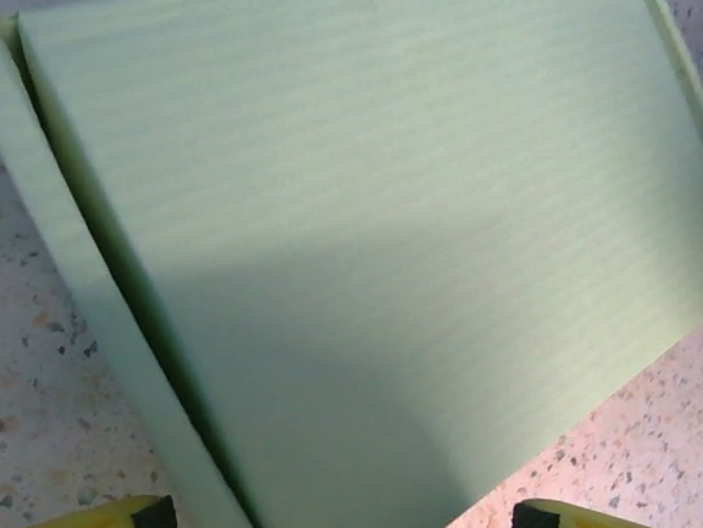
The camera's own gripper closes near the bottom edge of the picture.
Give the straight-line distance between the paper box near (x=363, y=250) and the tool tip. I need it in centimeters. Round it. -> 5
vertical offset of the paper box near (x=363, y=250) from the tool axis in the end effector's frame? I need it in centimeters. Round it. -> up by 4
